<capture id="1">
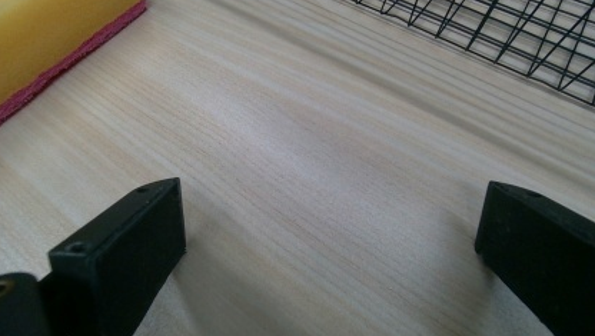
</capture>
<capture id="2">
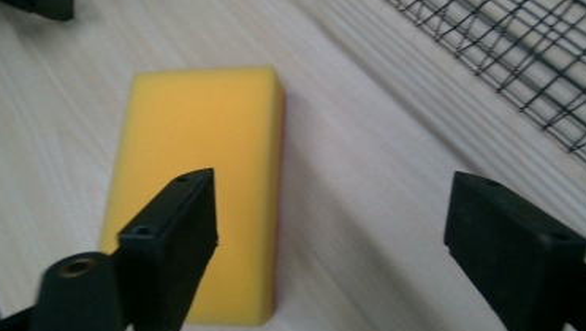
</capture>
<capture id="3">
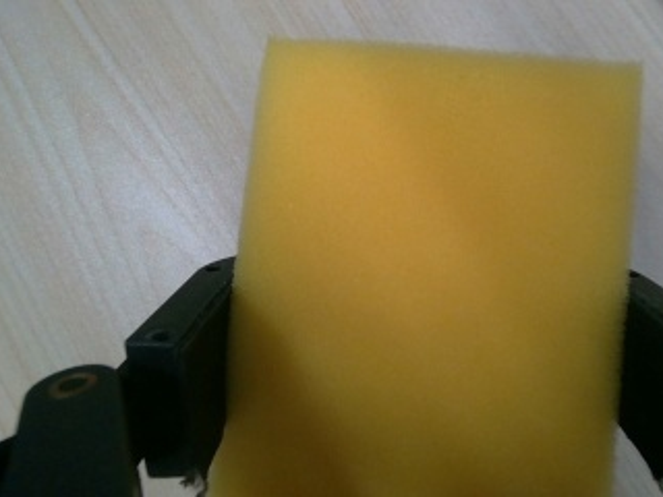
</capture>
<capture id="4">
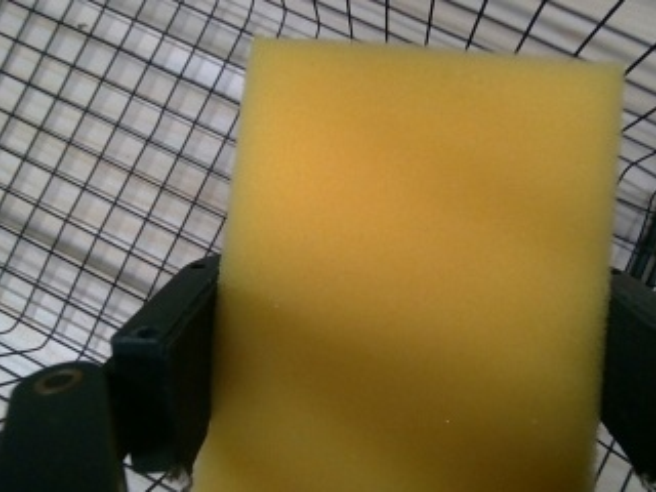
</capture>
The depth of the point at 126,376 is seven centimetres.
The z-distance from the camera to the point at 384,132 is eight centimetres.
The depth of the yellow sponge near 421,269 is eight centimetres.
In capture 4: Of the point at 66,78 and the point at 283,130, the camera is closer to the point at 283,130.
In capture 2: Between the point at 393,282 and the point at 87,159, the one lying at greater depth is the point at 87,159.
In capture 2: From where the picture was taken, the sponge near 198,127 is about fifteen centimetres away.
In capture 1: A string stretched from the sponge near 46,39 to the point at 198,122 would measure seven centimetres.
